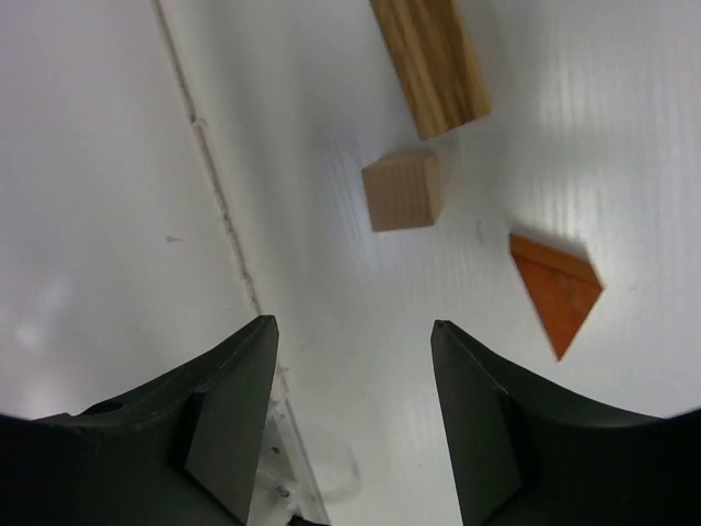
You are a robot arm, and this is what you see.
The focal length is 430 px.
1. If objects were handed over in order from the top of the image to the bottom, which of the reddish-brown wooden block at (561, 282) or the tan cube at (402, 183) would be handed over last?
the reddish-brown wooden block
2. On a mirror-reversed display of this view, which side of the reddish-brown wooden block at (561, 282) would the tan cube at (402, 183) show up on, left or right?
right
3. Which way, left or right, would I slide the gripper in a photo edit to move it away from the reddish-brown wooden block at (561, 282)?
left
